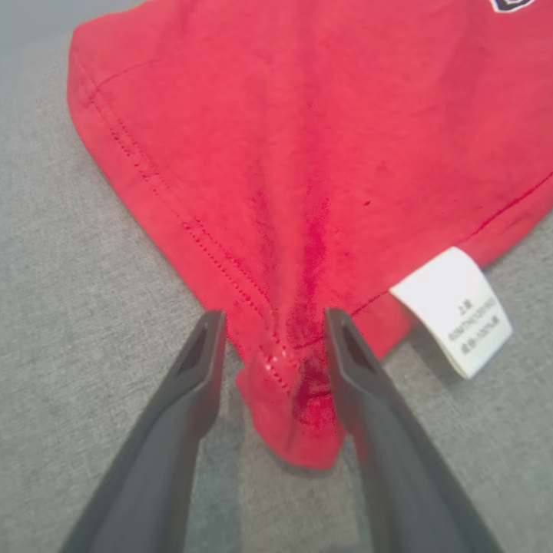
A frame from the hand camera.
Estimate the white care label at 447,294's real width, not how big it looks in the image. No need to be exact. Say it as you would aloud.
thirty millimetres
For the white care label at 447,294 and the red garment at 331,137, whose distance to the camera is larger?
the red garment
what is distance between the red garment at 331,137 and the white care label at 447,294
No need to be exact. Say it as you would aloud.
seventy-four millimetres
